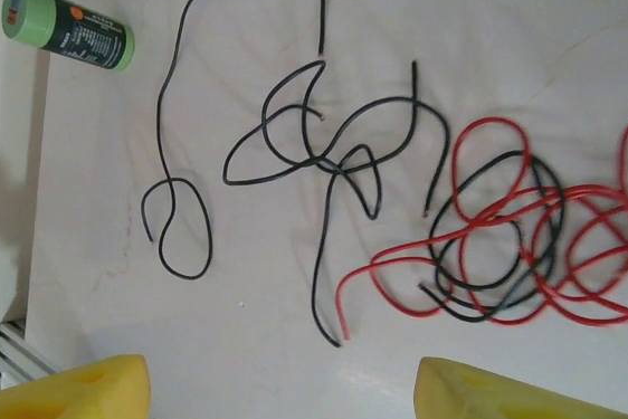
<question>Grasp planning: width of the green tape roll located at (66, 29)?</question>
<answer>That'd be about 4.7 cm.</answer>
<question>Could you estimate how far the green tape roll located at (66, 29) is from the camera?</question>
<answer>Depth: 39.1 cm.</answer>
